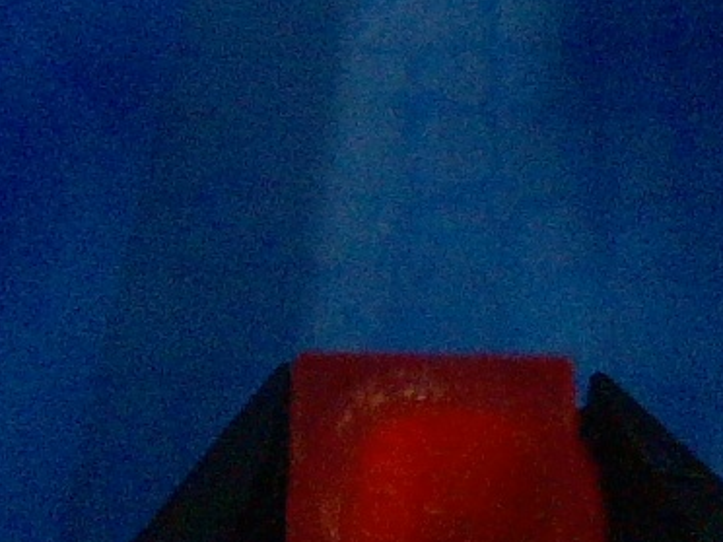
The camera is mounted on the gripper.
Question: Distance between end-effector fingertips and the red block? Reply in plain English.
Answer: 2.7cm from the fingertips.

